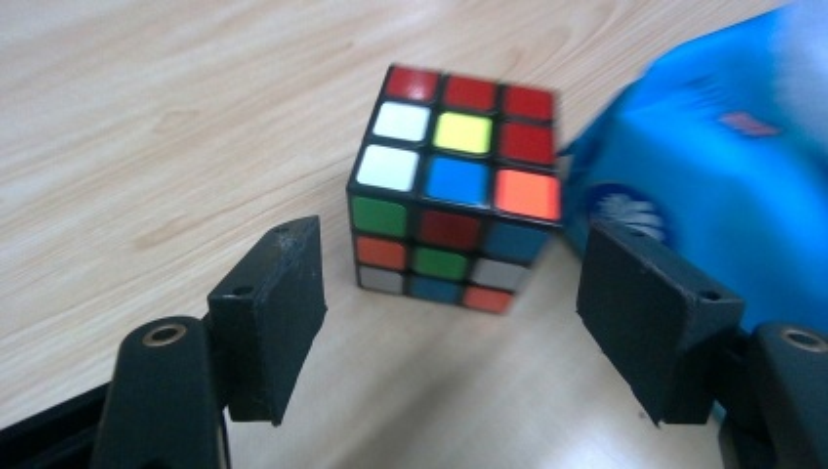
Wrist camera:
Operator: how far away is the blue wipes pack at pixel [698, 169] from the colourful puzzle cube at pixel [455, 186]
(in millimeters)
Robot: My estimate is 68mm.
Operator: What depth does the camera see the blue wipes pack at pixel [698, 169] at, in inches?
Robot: 4.6in from the camera.
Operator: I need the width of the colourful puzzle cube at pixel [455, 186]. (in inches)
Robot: About 2.2in across.
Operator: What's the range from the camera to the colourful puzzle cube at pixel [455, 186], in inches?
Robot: The camera is 4.4in from the colourful puzzle cube at pixel [455, 186].
